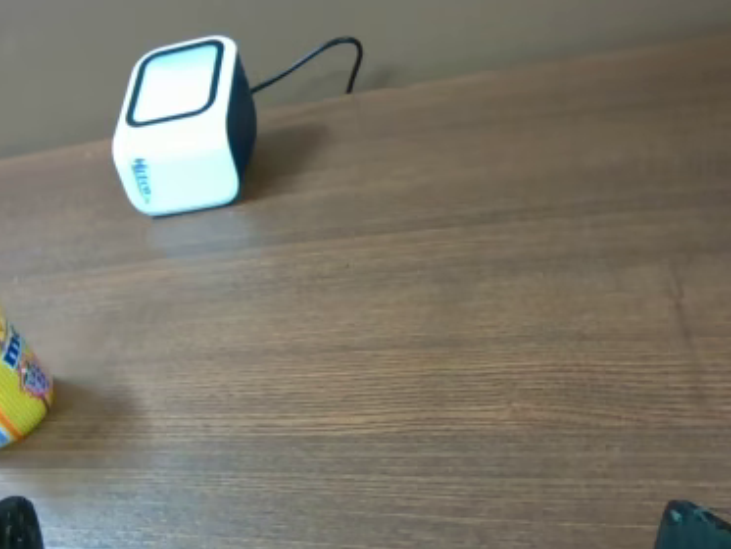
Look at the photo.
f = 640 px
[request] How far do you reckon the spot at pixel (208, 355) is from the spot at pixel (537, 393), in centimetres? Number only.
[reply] 17.2
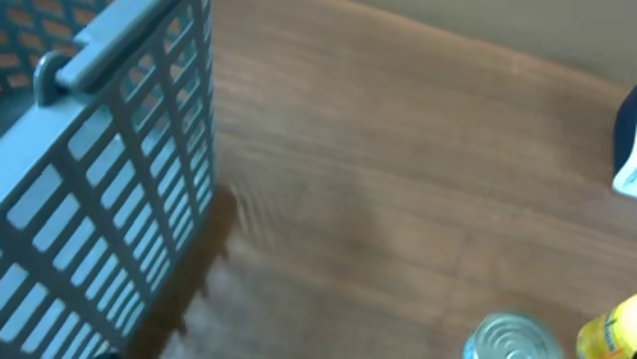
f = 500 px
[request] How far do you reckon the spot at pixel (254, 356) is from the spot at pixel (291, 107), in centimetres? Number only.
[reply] 26.8
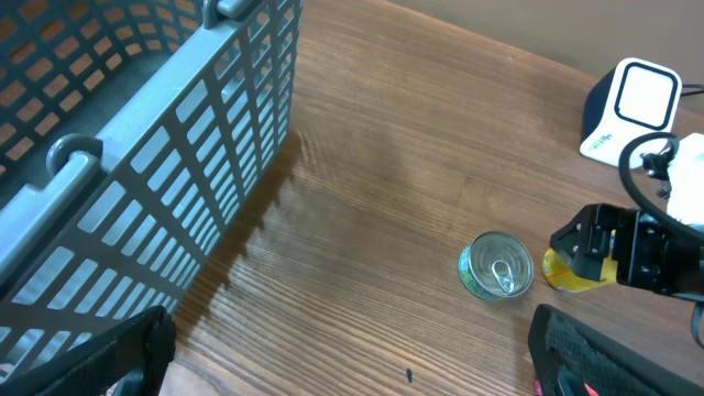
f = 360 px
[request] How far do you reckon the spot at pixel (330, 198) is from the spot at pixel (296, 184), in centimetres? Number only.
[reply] 4.7
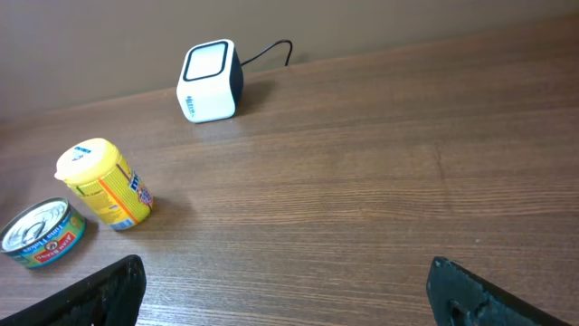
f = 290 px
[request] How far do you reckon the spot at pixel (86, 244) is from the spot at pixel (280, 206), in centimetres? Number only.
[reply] 22.3
